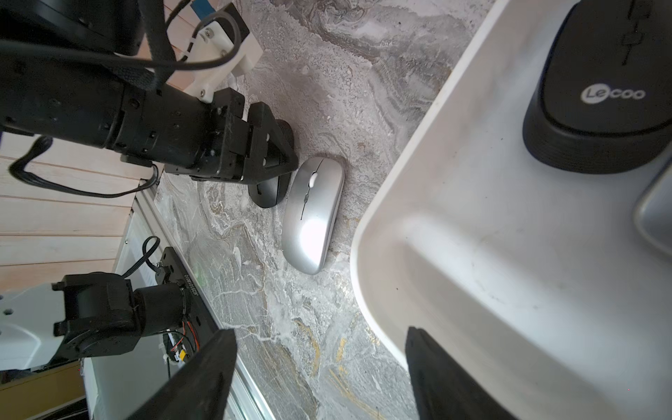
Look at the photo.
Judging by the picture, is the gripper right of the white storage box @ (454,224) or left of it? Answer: Left.
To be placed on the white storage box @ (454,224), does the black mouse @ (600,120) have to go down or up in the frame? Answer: Down.
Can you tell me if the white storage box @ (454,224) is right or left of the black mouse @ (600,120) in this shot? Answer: Left.
